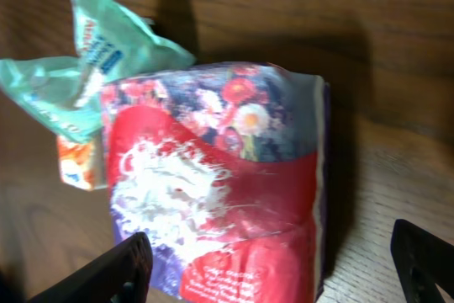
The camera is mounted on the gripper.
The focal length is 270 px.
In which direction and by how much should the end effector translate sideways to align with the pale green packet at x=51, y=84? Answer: About 14.5 cm left, I think.
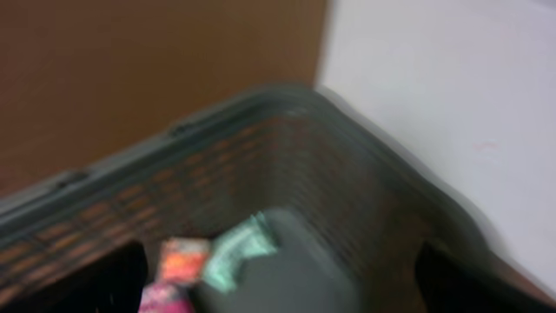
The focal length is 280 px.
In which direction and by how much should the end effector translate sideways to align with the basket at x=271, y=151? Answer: About 1.1 cm left, I think.
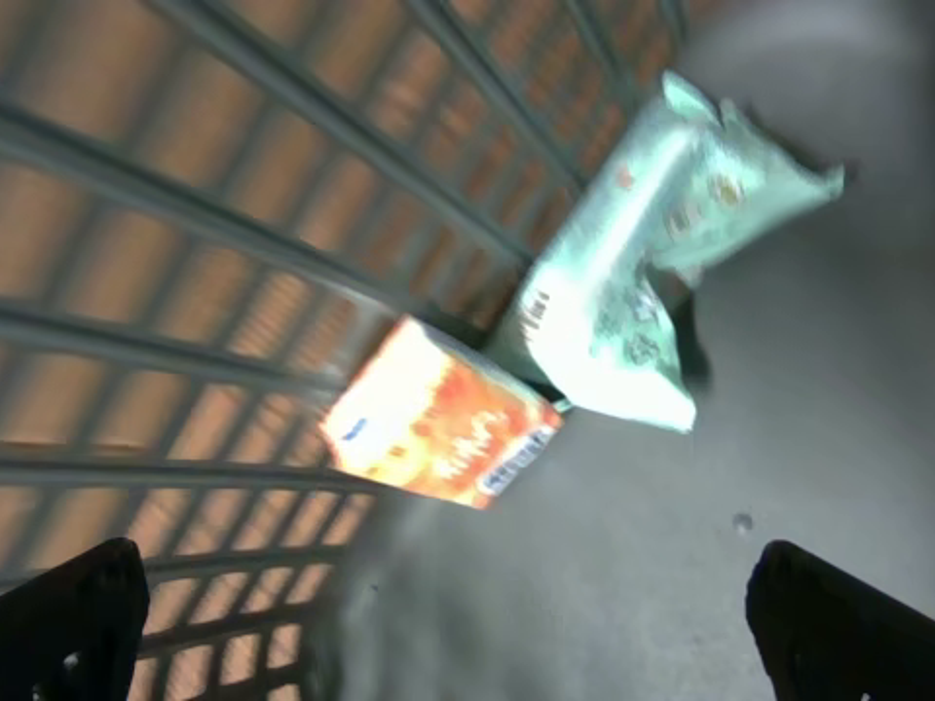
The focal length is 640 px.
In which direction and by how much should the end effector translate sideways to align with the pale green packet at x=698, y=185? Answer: About 8.2 cm right, I think.
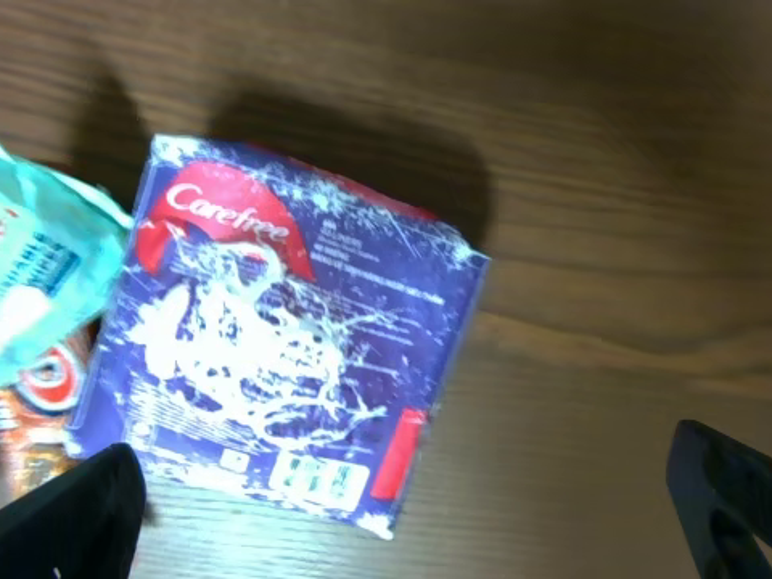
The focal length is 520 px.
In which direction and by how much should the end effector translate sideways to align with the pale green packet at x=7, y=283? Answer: About 13.1 cm left, I think.
